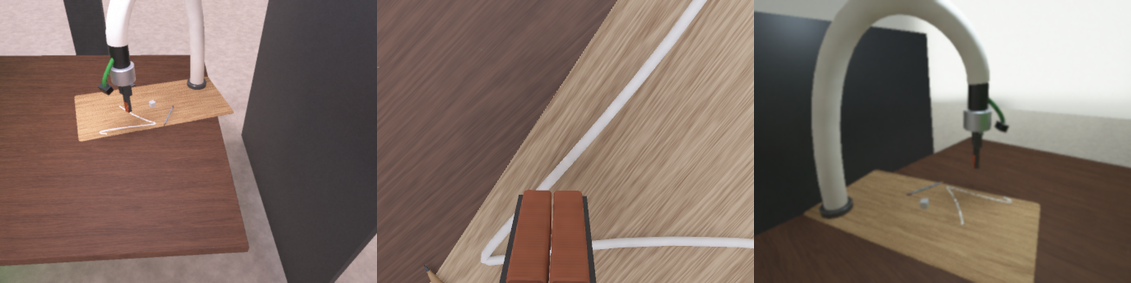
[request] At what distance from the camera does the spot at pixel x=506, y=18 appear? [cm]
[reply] around 19.8 centimeters
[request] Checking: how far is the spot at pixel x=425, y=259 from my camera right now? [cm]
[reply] around 25.1 centimeters
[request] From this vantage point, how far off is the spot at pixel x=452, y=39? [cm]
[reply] around 20.2 centimeters
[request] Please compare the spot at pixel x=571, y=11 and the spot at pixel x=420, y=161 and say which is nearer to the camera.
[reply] the spot at pixel x=571, y=11
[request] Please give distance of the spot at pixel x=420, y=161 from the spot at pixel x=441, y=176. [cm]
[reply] around 1.5 centimeters
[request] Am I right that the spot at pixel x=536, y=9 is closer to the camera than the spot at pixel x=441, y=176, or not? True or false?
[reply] true
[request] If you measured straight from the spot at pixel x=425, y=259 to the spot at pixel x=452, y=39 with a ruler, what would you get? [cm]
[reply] around 13.8 centimeters
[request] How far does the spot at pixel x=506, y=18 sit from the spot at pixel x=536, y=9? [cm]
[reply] around 1.5 centimeters
